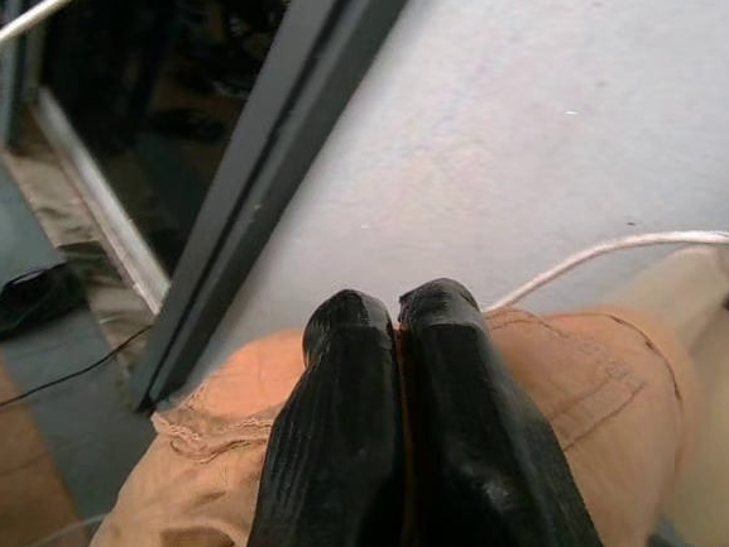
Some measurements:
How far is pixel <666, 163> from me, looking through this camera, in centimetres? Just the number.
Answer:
38
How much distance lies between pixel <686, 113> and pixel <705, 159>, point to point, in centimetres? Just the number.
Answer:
4
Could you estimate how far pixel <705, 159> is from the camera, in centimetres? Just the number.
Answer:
36
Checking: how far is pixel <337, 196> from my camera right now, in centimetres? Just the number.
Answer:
59
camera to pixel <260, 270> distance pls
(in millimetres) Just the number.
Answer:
702
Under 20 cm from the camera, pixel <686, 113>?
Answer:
no
